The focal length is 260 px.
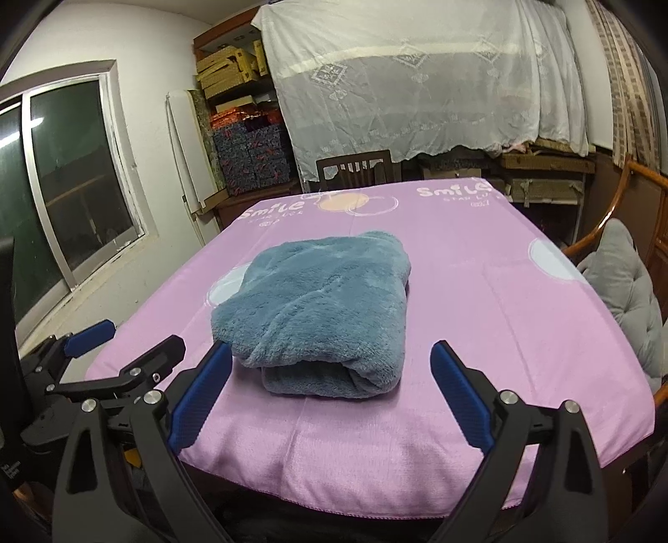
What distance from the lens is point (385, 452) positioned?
0.593ft

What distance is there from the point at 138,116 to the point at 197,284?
123.8 centimetres

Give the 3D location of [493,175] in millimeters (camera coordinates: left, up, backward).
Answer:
(-936, 563, -1182)

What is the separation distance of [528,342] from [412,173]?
1332 mm

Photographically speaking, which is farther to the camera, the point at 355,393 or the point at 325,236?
the point at 325,236

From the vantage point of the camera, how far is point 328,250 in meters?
0.363

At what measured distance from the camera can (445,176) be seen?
1.259m

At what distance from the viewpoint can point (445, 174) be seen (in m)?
1.247

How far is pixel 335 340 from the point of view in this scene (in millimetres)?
224

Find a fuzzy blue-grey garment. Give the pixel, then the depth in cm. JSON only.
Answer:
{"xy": [326, 309], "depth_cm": 24.8}

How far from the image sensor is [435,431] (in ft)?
0.609

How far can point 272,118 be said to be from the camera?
4.721 ft

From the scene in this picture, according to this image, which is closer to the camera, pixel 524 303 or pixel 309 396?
pixel 309 396

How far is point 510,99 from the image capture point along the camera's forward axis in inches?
33.32

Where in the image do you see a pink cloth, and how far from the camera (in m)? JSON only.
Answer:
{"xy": [480, 318], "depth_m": 0.290}

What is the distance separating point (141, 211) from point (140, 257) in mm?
251

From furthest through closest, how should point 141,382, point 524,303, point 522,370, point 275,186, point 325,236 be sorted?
point 275,186 > point 325,236 > point 524,303 > point 522,370 > point 141,382

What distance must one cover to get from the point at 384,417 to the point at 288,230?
54.3cm

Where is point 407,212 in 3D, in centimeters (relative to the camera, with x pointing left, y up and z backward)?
(-19.9, 15.6, -62.8)
